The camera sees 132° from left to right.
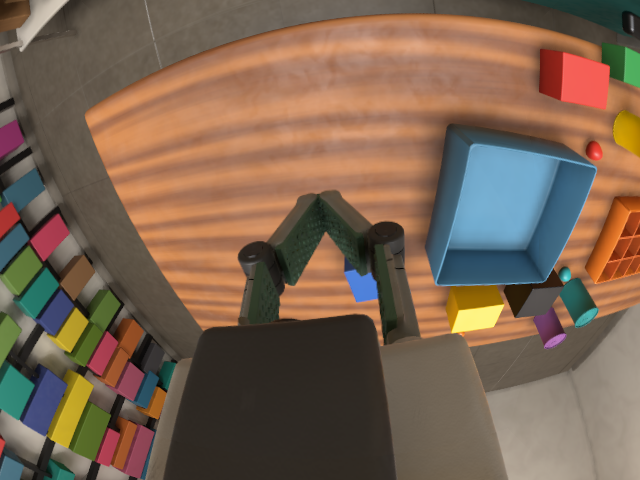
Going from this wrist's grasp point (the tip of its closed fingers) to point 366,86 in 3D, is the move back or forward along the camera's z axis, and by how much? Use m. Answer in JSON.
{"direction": "forward", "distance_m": 0.124}

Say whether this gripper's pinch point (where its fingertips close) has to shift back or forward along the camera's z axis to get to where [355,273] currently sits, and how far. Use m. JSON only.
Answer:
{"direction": "forward", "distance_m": 0.222}

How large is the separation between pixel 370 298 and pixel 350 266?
0.218ft

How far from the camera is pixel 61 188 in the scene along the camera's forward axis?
4.707 feet

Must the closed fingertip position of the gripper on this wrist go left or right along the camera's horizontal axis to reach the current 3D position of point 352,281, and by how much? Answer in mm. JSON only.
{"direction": "right", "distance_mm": 45}

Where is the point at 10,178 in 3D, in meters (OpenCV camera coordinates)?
(-2.122, -0.422, 1.014)

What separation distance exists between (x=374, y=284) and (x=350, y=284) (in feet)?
0.113

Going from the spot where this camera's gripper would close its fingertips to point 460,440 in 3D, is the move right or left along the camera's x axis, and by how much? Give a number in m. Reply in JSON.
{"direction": "right", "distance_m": 0.025}

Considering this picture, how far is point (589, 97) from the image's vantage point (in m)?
0.189

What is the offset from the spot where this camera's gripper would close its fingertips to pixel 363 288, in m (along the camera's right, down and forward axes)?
(0.062, 0.083, 0.239)

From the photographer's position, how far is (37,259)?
113.9 centimetres

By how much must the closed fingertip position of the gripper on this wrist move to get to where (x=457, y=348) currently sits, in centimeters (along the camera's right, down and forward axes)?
(2.9, 3.7, -10.4)

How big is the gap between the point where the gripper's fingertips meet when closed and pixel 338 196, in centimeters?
1.6

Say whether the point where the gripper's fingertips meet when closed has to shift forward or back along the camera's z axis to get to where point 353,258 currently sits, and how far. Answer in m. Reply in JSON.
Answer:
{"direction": "back", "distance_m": 0.026}

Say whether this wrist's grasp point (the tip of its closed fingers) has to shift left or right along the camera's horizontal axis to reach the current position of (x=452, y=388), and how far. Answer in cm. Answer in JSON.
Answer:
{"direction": "right", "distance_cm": 2.6}

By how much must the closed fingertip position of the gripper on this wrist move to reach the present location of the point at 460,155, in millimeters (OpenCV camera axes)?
(147, -76, 102)

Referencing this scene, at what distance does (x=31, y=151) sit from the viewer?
1.103 metres

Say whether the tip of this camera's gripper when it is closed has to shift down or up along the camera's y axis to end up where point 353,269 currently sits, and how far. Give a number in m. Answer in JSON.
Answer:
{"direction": "down", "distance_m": 0.053}

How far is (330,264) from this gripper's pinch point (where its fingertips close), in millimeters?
302

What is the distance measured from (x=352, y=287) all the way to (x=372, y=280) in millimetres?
32
